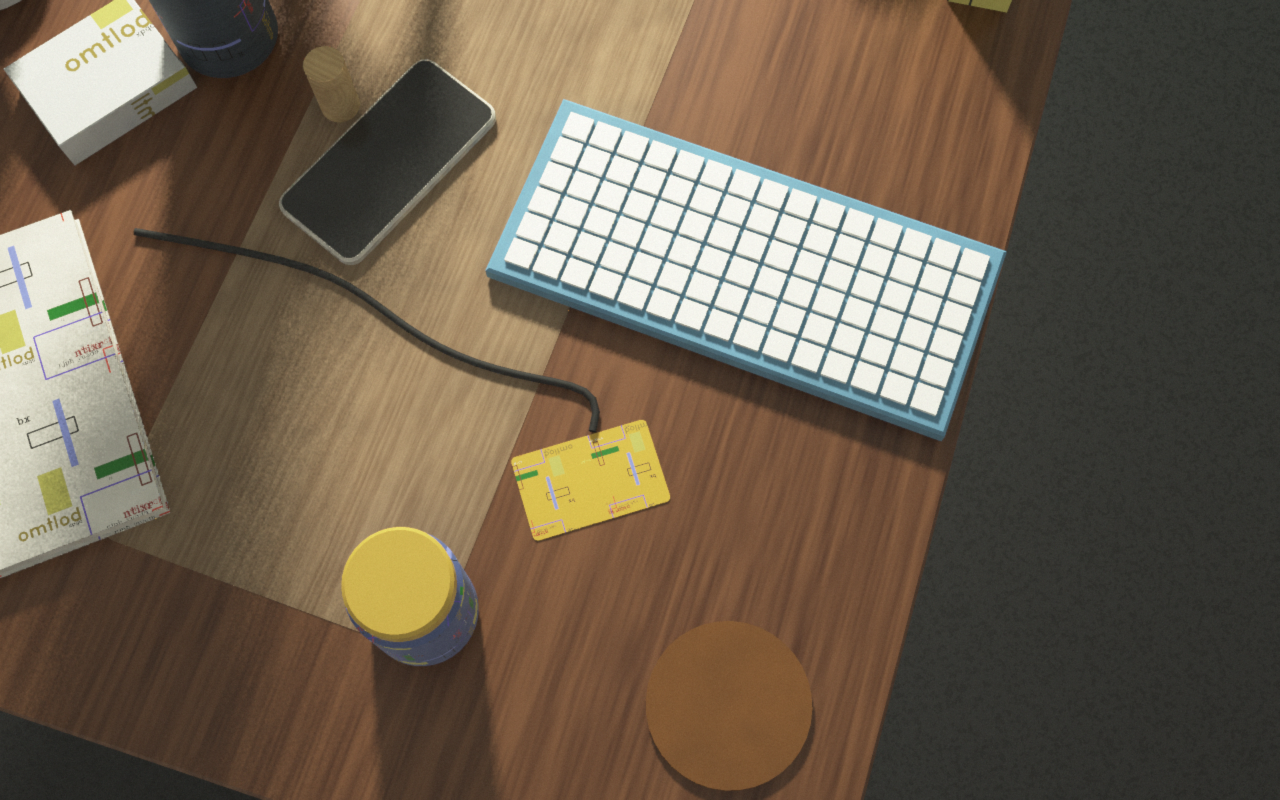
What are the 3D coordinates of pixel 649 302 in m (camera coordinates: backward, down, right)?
(-0.879, -0.060, 0.006)

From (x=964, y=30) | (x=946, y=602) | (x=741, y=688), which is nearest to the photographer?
(x=741, y=688)

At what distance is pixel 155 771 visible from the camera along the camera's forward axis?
1.632 m

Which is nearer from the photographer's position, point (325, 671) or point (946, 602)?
point (325, 671)

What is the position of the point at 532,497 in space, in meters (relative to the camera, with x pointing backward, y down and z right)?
(-0.859, 0.059, -0.065)

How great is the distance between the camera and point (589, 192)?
902mm

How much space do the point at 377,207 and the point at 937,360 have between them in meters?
0.365

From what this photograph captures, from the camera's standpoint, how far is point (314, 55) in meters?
0.894

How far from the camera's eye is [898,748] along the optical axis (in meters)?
1.635

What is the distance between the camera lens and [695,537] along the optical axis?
33.52 inches

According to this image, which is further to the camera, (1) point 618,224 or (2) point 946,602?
(2) point 946,602

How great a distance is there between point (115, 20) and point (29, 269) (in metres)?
0.176

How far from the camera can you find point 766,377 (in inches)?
34.59

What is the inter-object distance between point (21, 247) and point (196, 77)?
16.1 centimetres

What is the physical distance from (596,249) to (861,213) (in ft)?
0.553

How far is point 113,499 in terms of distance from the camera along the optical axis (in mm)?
846

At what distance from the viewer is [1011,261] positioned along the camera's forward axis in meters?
1.820
